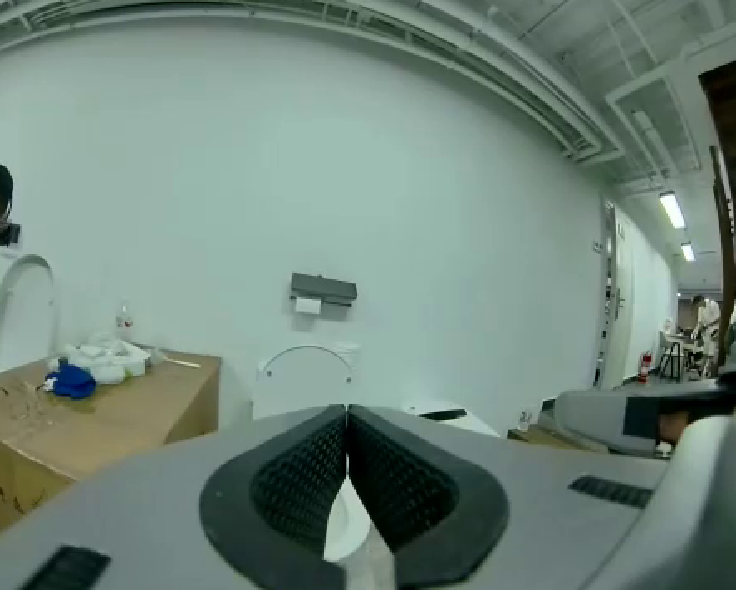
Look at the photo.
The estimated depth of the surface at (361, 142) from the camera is 1.2 m.
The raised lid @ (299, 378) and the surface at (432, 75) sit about 1.9 m from each other.
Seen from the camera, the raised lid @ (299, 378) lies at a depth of 0.8 m.
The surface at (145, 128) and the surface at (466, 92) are 2.0 m apart.
